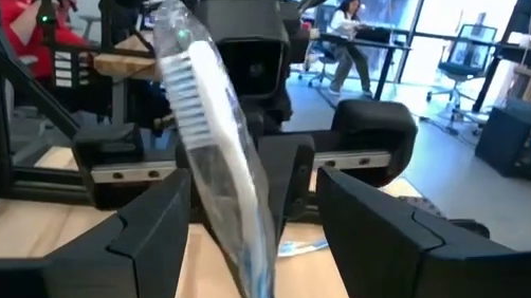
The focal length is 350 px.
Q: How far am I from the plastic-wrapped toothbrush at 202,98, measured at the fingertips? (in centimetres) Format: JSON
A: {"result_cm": 3}
